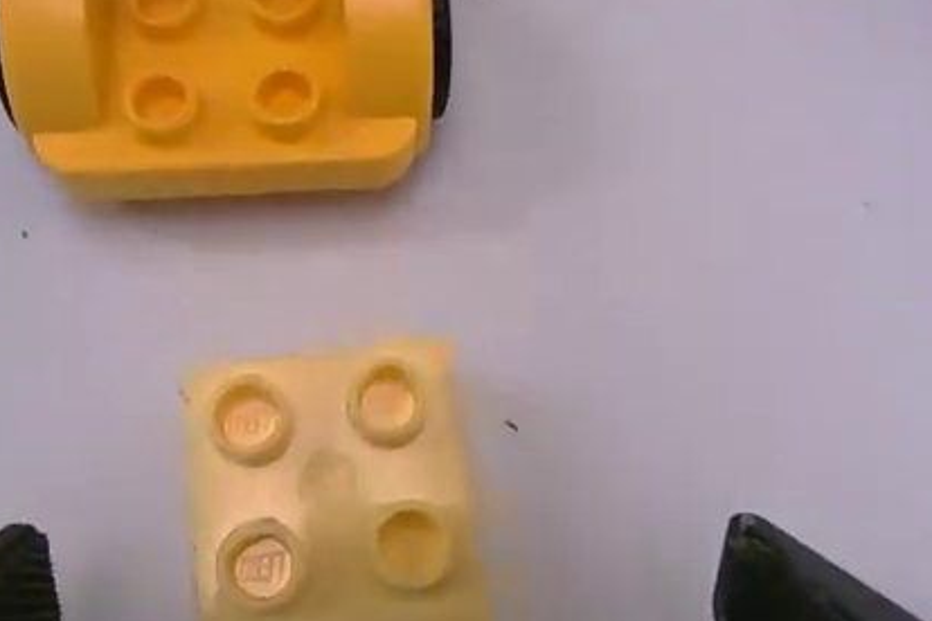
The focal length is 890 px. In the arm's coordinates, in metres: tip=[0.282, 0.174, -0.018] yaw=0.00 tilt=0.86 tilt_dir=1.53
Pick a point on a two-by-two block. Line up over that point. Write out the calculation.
Two-by-two block: at (341, 563)
Spot straight below the gripper: (381, 573)
Offset right in the picture ≈ -0.005 m
Offset up in the picture ≈ 0.001 m
Picture right, in the arm's axes = (cos(yaw), sin(yaw)) = (cos(0.00), sin(0.00)) = (1.000, 0.000)
Picture up, in the arm's axes = (-sin(yaw), cos(yaw)) = (0.000, 1.000)
Move = offset right × picture right + offset up × picture up = -0.005 × (1.000, 0.000) + 0.001 × (0.000, 1.000) = (-0.005, 0.001) m
Target = tip + move = (0.282, 0.174) + (-0.005, 0.001) = (0.277, 0.175) m
Length of the move = √((-0.005)² + 0.001²) = 0.005 m
Already lined up (within 0.02 m)? 0.005 < 0.02, so yes
